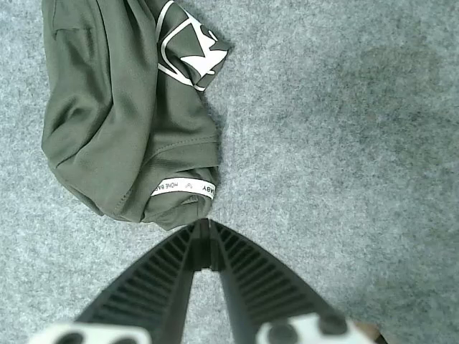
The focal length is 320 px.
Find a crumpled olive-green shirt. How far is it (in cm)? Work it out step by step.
Pixel: (122, 115)
Edges: (45, 115), (210, 115)
Span in the image = 210 - 45 = 165 px
True span ≈ 11.3 cm
Distance from the camera = focal length · true span / span in the image = 320 · 11.3 / 165 = 21.9 cm
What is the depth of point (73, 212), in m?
0.273
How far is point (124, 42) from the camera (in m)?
0.207
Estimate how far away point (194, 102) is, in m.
0.232
